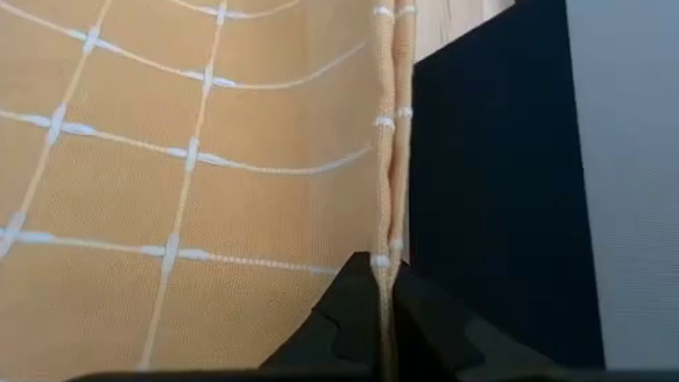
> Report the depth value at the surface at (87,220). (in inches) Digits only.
6.0
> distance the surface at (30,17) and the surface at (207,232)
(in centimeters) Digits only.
10.3
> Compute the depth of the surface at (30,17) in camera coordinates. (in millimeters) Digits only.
160
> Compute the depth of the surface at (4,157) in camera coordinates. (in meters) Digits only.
0.146
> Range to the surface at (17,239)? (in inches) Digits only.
5.6
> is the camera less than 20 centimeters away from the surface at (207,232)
Yes
